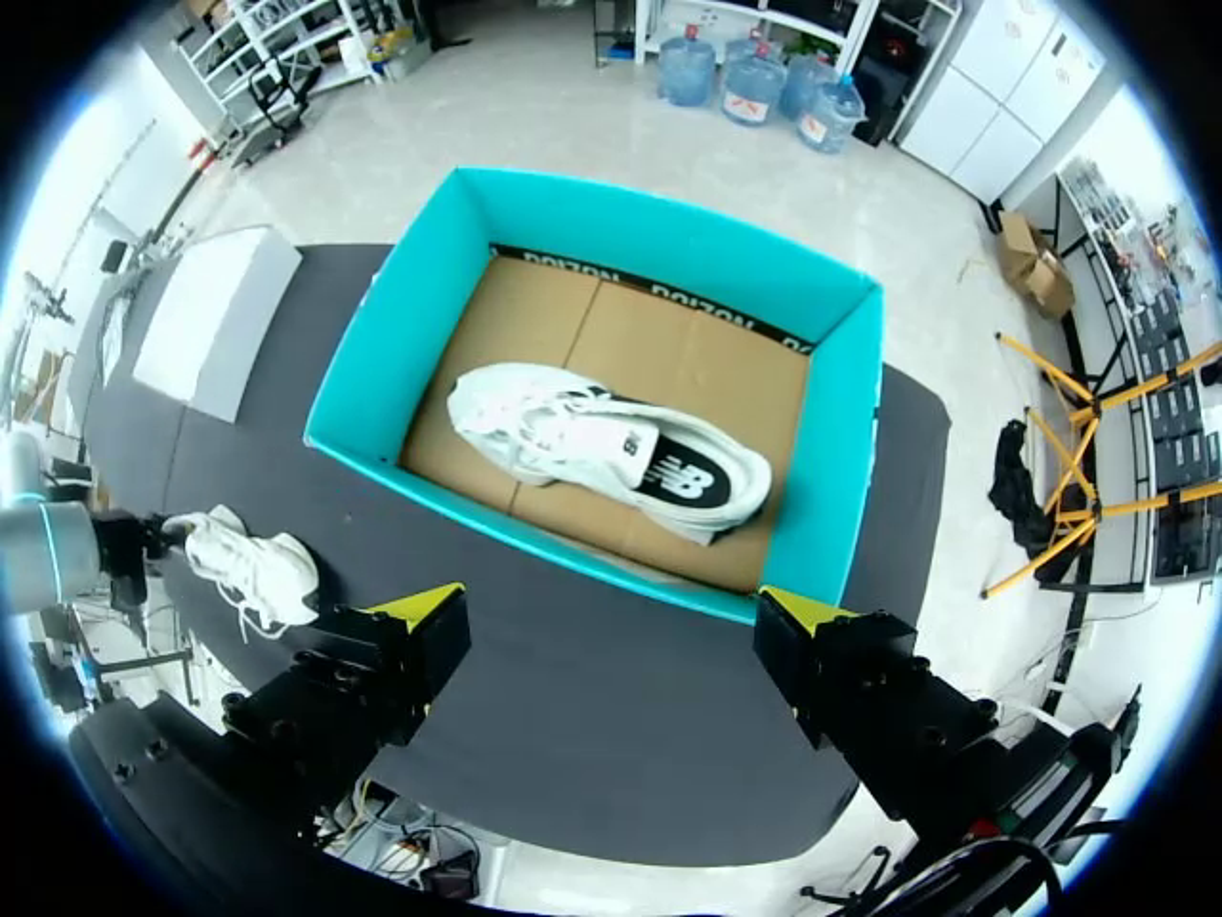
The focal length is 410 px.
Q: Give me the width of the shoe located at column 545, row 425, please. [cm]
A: Approximately 7.1cm.
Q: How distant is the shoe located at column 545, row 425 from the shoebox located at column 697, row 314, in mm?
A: Approximately 224mm.
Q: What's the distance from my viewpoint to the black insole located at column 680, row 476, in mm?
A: Approximately 341mm.
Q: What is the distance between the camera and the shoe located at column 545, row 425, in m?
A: Approximately 0.304m.
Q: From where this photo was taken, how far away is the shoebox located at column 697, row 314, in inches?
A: Approximately 16.4in.
